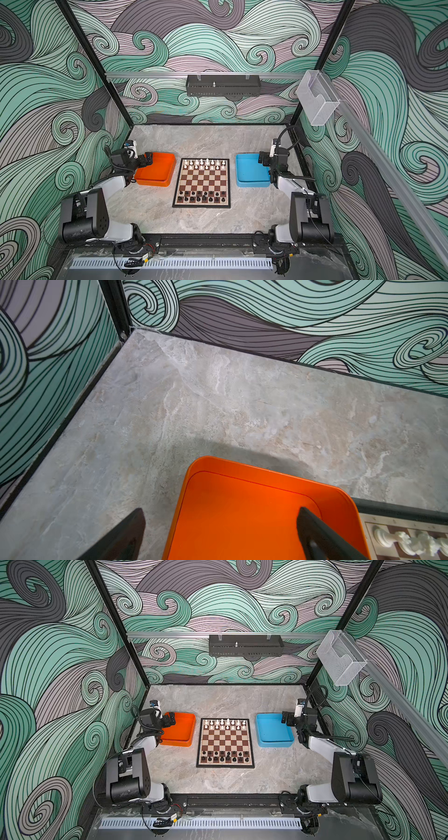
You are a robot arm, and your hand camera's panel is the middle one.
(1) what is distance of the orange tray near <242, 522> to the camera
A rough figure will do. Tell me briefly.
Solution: Approximately 191 millimeters.
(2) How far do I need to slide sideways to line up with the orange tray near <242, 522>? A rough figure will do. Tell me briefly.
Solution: I'd say 27 millimeters to the right.
